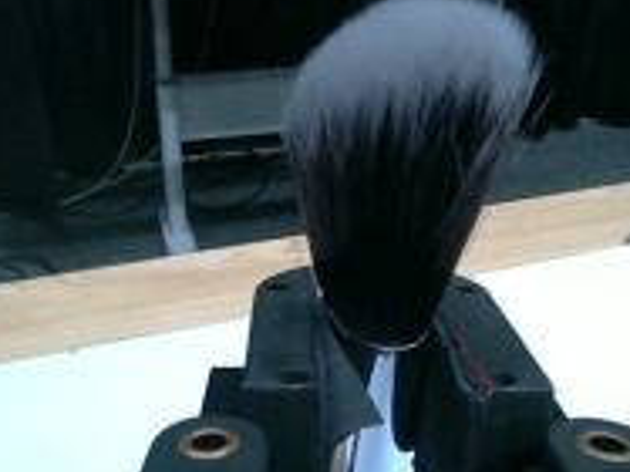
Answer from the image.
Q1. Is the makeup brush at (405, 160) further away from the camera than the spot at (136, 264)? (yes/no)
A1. No

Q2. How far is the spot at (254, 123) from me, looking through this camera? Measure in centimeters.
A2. It's 169.4 cm away.

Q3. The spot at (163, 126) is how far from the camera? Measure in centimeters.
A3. Close to 156.7 cm.

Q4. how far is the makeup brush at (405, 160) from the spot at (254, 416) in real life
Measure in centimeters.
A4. The distance is about 3.1 cm.

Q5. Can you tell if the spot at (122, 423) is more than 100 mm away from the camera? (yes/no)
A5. Yes

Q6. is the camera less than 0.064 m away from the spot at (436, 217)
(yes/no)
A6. No

